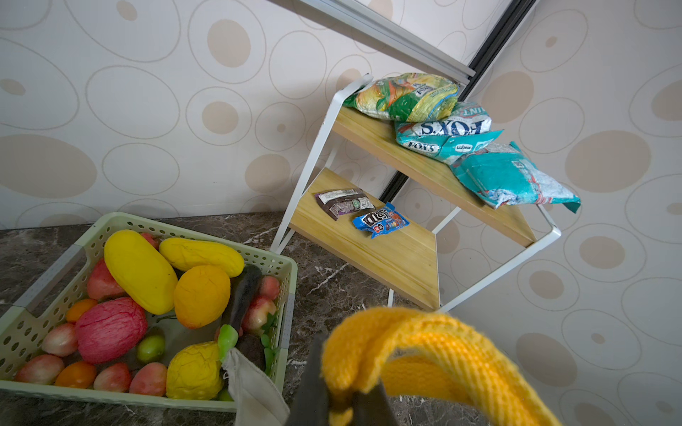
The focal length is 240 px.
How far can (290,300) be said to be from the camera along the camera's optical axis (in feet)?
1.248

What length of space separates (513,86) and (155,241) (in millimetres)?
770

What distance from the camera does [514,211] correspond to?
0.329 m

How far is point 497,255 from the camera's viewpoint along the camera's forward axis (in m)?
0.588

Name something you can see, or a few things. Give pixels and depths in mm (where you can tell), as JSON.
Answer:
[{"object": "yellow strap handle", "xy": [425, 343]}, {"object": "green basket", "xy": [284, 265], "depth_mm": 435}]

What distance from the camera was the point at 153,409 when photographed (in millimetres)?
299

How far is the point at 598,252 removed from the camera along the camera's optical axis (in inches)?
17.73

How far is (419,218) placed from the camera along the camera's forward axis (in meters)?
0.755

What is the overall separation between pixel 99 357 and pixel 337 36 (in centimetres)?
53.5

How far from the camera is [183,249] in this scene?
355 mm

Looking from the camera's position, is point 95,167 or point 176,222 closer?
point 95,167

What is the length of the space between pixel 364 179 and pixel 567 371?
2.007 ft

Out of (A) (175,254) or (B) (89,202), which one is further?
(B) (89,202)

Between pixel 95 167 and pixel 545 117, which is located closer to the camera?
pixel 95 167

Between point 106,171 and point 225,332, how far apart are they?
0.318 metres

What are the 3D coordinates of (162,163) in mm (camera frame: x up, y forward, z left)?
(82, 420, 310)

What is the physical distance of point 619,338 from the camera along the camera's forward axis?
0.437 meters

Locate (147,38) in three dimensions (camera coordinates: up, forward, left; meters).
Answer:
(0.206, 0.301, 0.240)
